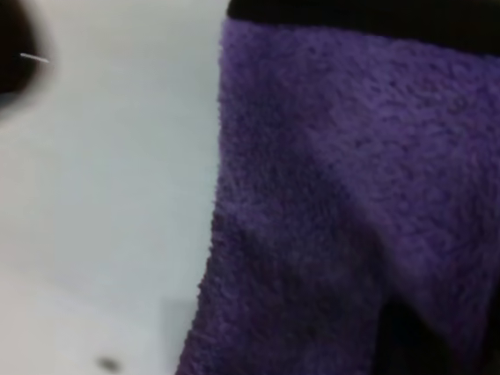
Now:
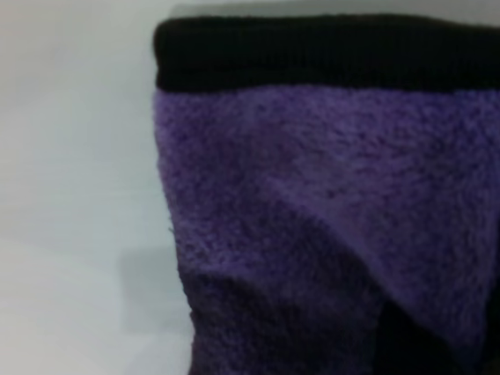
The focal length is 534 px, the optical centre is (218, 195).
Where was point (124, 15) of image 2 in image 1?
out of view
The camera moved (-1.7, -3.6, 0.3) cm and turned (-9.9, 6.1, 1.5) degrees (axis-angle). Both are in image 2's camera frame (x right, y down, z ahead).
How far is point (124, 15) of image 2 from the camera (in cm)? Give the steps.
Same point in image 1: out of view, so can't triangulate
Depth by eye ≈ 11.1 cm
